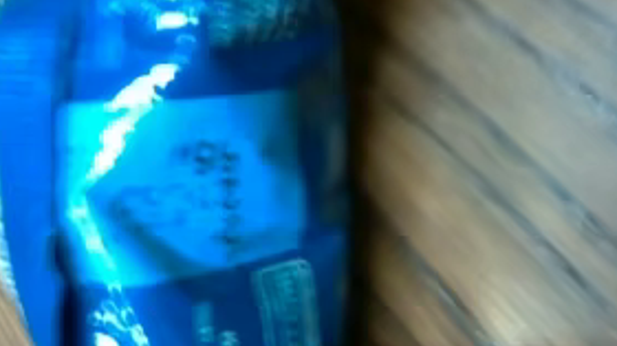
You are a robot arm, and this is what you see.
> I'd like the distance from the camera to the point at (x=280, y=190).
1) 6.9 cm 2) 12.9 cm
1)
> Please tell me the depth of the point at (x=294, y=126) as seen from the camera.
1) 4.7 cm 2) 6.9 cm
2)
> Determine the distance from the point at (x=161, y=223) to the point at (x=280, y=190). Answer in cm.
1.2 cm
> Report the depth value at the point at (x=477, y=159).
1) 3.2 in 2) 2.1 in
1)
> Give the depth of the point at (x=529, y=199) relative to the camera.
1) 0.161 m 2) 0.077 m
2)
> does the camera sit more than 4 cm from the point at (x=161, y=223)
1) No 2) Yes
2)
